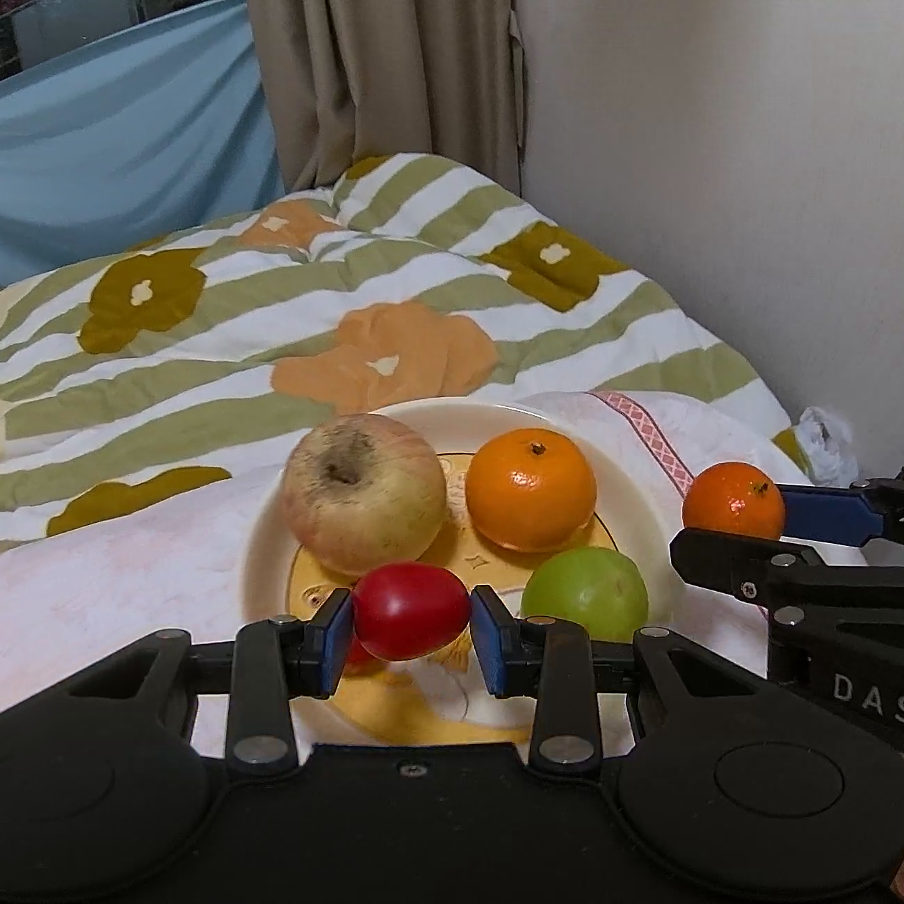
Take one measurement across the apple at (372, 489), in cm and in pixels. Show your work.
Physical span ≈ 7.0 cm
Opposite edges: (283, 515), (442, 469)
Span in the image = √((442 - 283)² + (515 - 469)²) = 166 px
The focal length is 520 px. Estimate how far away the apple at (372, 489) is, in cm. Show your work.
Depth = focal length × physical span / span in the image = 520 × 7.0 / 166 = 21.9 cm
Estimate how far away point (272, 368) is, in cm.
64.5
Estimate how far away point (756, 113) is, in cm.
52.6
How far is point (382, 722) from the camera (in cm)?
20.0
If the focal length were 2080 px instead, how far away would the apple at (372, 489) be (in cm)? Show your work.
Depth = focal length × physical span / span in the image = 2080 × 7.0 / 166 = 87.7 cm
